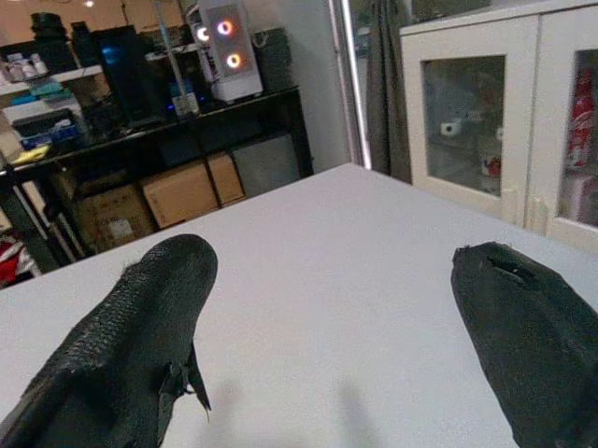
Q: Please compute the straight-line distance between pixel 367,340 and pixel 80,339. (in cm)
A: Roughly 26 centimeters.
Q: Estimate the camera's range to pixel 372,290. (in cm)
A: I'd say 34 centimeters.
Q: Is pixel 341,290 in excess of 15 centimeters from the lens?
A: yes
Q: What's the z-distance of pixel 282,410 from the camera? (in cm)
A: Approximately 26 centimeters.
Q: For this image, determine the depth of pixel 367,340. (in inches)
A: About 12 inches.
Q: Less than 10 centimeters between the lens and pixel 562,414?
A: yes
